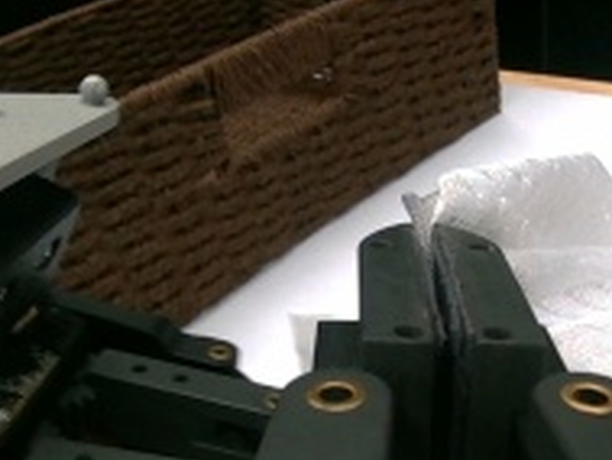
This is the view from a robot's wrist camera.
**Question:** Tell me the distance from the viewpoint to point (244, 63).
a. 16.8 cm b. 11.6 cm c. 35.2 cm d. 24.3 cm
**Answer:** c

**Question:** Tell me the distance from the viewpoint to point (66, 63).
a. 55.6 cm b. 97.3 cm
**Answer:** a

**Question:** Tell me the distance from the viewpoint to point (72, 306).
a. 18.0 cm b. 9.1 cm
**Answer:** a

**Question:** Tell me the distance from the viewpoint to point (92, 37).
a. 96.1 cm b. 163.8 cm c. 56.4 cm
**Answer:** c

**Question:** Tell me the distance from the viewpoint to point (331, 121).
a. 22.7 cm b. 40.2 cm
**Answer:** b

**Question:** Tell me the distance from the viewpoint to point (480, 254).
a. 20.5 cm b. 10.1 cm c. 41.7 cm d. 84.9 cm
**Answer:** b

